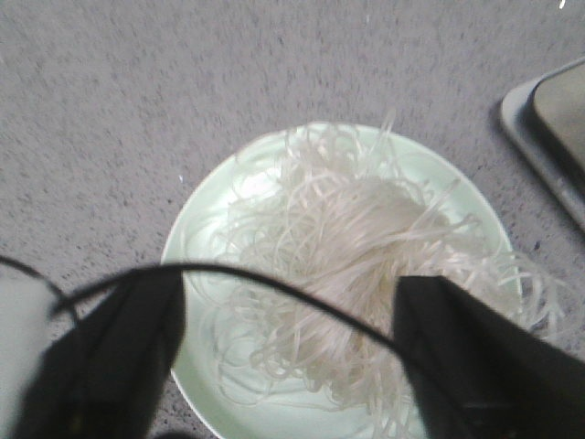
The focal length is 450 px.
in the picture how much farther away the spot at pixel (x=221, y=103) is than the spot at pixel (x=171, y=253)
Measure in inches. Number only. 2.3
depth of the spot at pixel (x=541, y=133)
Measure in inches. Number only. 9.7
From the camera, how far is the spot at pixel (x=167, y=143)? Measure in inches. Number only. 11.3
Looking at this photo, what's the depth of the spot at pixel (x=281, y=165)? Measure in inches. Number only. 10.5
